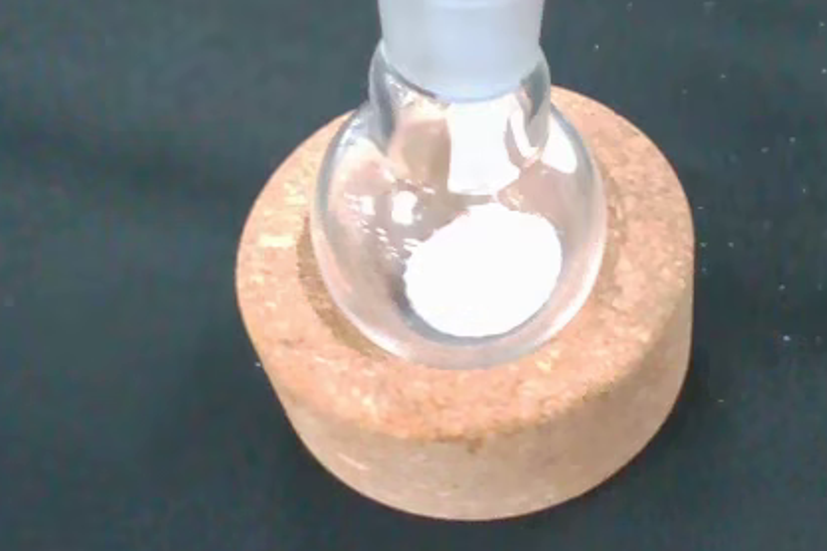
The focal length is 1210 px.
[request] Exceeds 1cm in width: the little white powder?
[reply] yep
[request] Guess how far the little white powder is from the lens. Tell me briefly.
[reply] Estimated at 19.0cm.
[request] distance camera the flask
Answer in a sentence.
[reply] The camera is 18.6cm from the flask.
